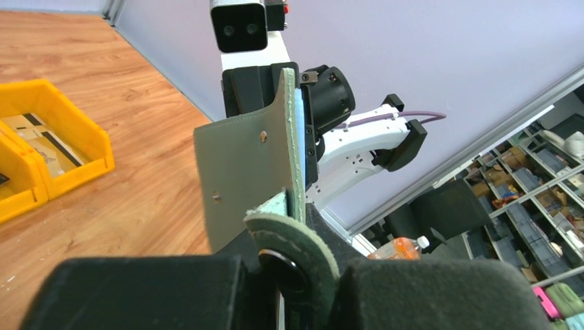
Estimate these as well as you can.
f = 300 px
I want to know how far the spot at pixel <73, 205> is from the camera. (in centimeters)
Roughly 47.9 centimeters from the viewpoint.
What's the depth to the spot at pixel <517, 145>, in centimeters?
I'd say 535.5 centimeters.
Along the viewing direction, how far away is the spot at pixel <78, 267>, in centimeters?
The spot at pixel <78, 267> sits about 3.4 centimeters away.
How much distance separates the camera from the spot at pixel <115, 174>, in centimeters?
Roughly 56.5 centimeters.
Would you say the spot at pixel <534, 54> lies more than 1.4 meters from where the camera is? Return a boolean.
False
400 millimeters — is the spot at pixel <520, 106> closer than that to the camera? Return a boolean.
False
